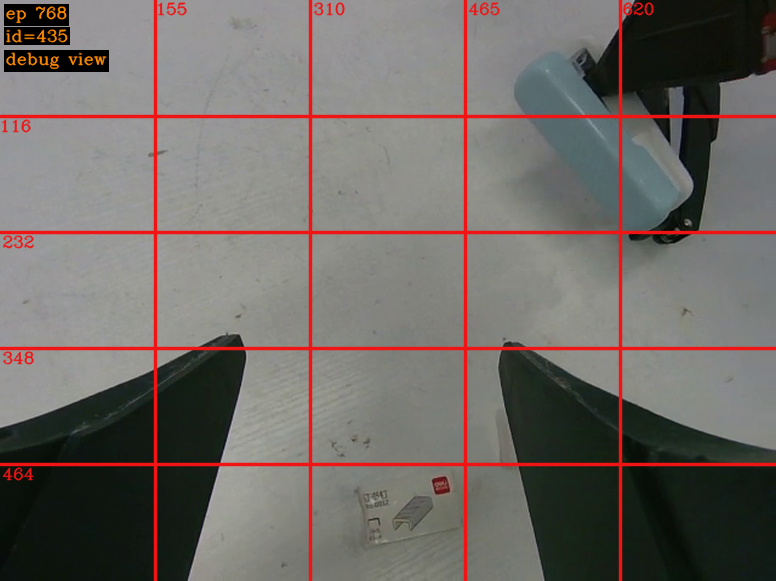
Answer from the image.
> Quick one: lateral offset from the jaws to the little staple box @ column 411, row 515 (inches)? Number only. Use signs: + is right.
0.7
